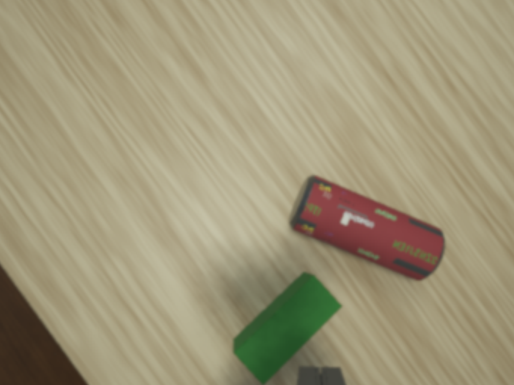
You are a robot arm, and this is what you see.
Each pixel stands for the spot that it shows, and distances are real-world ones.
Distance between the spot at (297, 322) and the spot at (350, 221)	93 mm
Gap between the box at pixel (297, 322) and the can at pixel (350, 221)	30 mm
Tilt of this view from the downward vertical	9°
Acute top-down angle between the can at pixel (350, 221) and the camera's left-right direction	22°
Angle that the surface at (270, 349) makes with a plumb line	90°
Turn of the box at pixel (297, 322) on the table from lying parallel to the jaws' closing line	44°
